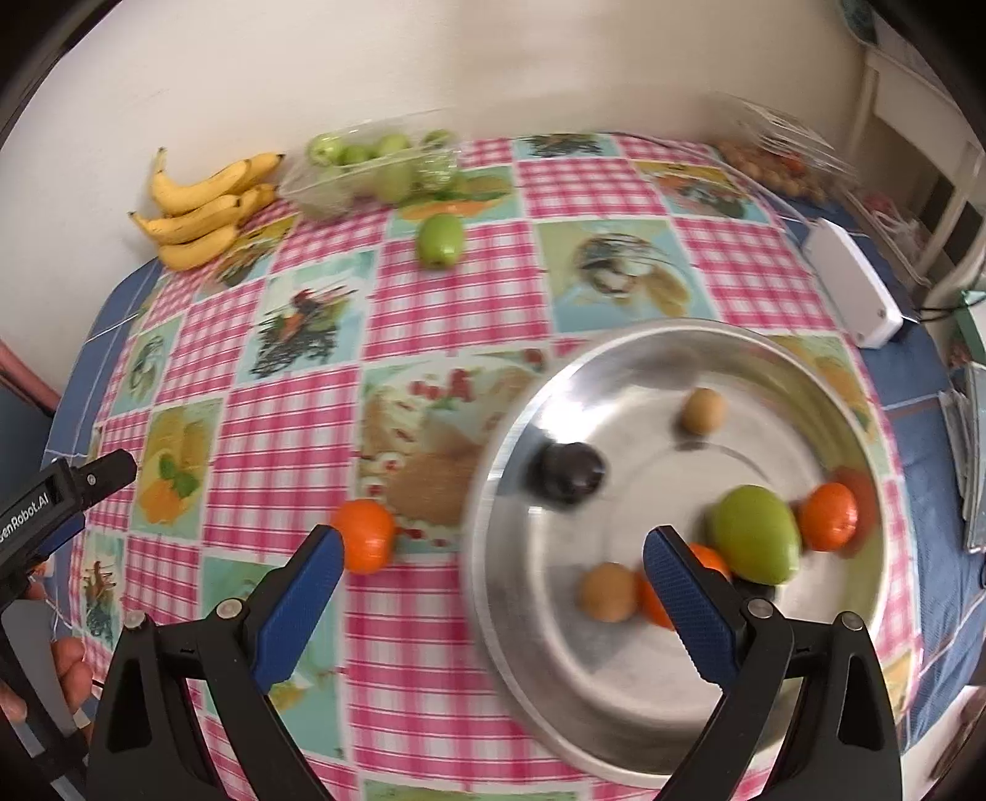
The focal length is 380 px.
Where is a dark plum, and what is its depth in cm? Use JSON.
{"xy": [570, 471], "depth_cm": 16.8}
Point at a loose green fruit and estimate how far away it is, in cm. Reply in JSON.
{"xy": [442, 241], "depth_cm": 23.7}
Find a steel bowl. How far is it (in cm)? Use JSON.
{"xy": [616, 727], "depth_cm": 12.3}
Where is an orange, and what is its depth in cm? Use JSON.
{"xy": [367, 535], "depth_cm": 15.8}
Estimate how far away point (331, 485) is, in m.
0.20
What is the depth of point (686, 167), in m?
0.30
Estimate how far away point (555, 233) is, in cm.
26.5
